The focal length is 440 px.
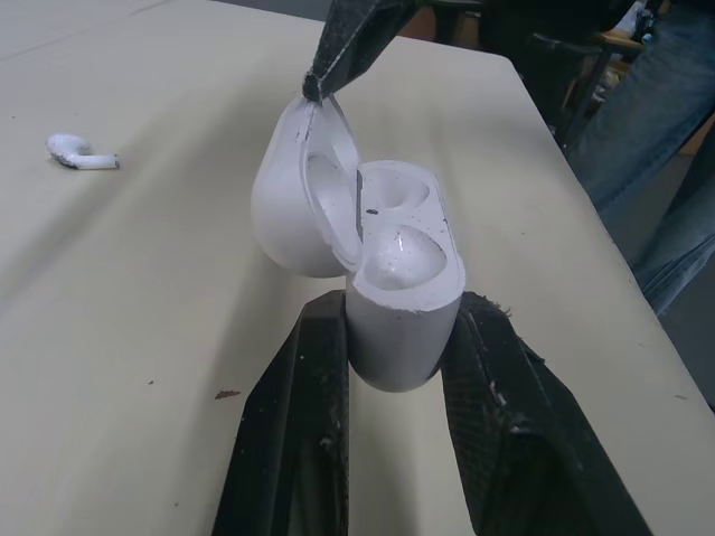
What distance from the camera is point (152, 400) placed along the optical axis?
12.5cm

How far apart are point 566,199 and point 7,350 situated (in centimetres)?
27.5

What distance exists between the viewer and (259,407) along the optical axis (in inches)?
2.53

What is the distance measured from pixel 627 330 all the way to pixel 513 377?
0.15 m

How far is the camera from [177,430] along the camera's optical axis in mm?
119

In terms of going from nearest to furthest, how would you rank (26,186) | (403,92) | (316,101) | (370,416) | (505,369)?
(505,369), (316,101), (370,416), (26,186), (403,92)

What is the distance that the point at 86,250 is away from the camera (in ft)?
0.56

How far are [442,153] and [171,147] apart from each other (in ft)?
0.53

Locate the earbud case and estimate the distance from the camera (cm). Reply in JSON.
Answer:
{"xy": [394, 320], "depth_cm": 7.1}

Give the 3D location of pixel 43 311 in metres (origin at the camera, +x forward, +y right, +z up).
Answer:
(0.144, -0.104, -0.014)

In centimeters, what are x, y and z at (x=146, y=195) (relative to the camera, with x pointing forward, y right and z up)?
(20.2, -9.7, 3.3)

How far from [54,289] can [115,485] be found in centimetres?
8.0

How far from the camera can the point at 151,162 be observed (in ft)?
0.73

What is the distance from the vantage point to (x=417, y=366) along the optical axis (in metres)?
0.08

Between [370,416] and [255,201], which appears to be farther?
[370,416]

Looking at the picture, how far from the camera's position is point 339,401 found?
63 millimetres

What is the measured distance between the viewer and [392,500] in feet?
0.36

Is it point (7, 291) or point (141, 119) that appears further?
point (141, 119)
